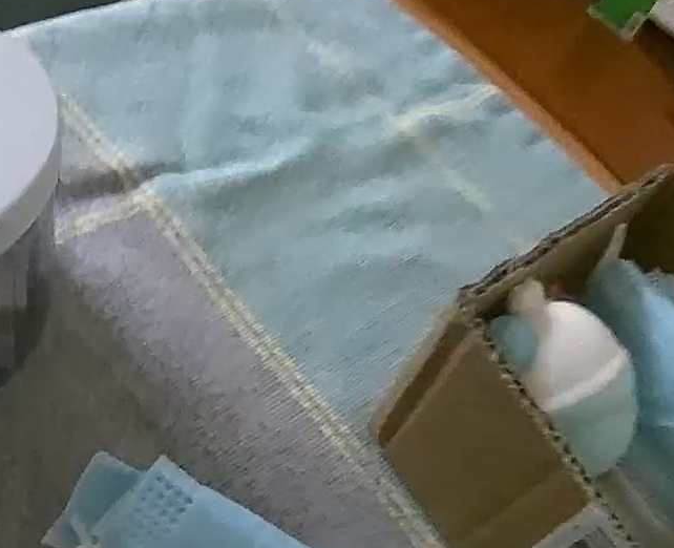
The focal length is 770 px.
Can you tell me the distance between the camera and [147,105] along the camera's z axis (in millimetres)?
301

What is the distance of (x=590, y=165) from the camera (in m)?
0.382

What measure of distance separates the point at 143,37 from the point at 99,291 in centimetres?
14.4

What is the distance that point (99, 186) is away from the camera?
26.5cm

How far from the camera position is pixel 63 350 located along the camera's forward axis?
22.1cm

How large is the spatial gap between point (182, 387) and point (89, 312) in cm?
3.8

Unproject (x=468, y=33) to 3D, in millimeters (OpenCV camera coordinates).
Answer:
(99, -176, 550)

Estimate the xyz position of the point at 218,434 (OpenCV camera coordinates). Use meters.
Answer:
(-0.034, 0.046, 0.219)

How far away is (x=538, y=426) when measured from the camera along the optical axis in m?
0.176

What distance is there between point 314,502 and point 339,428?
2.7 cm

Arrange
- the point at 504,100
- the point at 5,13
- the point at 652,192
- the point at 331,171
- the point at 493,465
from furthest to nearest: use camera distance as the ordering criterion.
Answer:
1. the point at 5,13
2. the point at 504,100
3. the point at 331,171
4. the point at 652,192
5. the point at 493,465

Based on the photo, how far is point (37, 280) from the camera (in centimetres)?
21.2

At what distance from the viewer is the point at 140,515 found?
0.161 metres

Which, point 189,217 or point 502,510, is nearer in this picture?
point 502,510

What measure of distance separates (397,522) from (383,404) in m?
0.035

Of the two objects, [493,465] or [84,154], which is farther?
[84,154]

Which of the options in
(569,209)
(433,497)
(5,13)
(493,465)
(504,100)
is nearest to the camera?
(493,465)

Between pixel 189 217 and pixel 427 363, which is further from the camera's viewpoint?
pixel 189 217

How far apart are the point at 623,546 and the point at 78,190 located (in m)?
0.204

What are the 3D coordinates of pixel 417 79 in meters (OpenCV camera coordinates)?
(0.040, -0.095, 0.374)

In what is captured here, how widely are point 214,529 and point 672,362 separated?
14.0 cm

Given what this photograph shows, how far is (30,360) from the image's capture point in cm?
21.5

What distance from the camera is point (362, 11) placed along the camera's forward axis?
1.321 feet
